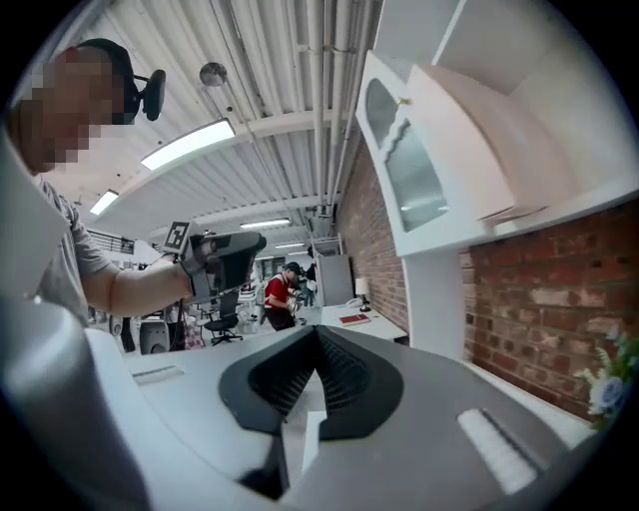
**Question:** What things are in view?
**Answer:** A black gripper, two people, a white cabinet with glass panes, a brick wall, flowers, a lamp, an office chair, a red book-like item and ceiling lights.

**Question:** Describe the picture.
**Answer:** A fisheye view past black gripper jaws shows a person in a cap holding a dark device on the left, someone in red further back, and a white cabinet against a brick wall on the right.

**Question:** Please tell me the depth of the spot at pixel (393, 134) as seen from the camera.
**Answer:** about 1.1ft

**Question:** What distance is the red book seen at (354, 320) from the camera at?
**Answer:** about 4.2ft

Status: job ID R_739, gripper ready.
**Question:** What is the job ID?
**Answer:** R_739

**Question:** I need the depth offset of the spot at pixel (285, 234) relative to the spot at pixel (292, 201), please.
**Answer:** about 5.2ft

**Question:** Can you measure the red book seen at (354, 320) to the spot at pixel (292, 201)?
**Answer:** about 9.3ft

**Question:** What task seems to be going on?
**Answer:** Operating or demonstrating a hand-held gripper

